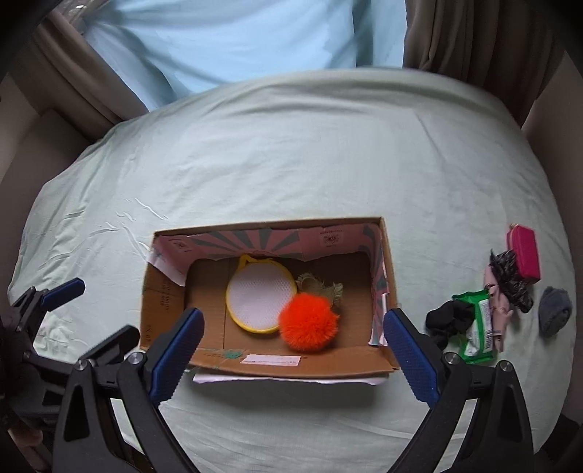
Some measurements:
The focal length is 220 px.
Query: Out of the cardboard box and the orange fluffy pompom, which one is the farther away?
Result: The cardboard box.
Query: Could you tell me the width of the orange fluffy pompom?
Result: 2.7 inches.
